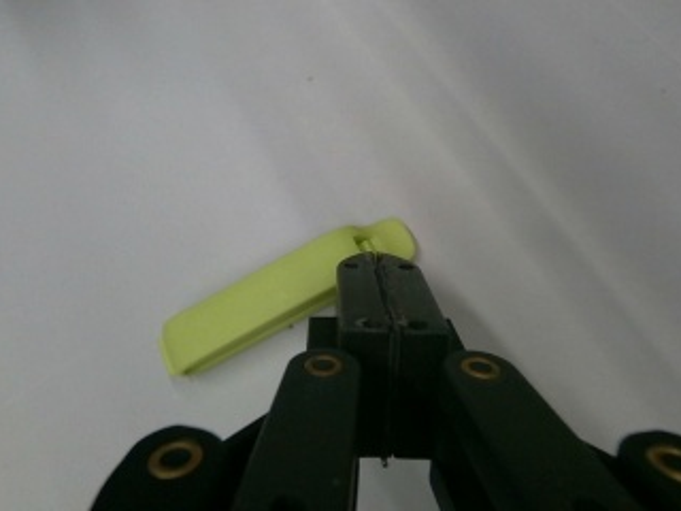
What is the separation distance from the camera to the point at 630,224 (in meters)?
0.12

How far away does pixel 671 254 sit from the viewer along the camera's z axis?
11.2cm

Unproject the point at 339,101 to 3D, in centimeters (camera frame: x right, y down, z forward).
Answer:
(0.0, -4.6, 13.8)

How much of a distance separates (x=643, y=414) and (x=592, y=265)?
3.5cm

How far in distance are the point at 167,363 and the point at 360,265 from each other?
5.5 centimetres

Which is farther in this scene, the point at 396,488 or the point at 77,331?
the point at 77,331

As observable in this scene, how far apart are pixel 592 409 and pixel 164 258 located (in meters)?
0.11

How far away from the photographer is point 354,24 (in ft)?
0.48

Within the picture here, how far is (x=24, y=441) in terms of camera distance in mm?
118

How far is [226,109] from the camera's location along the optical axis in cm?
14.2

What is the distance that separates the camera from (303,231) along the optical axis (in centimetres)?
12.6

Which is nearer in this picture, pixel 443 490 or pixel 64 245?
pixel 443 490

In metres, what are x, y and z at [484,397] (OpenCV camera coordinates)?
(0.019, 0.019, 0.061)

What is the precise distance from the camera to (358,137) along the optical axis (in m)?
0.13

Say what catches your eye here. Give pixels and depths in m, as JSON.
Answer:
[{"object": "bar", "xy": [271, 297], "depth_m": 0.108}]

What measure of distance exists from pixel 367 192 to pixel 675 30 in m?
0.10

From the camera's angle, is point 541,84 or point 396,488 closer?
point 396,488

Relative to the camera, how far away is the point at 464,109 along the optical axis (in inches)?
5.17
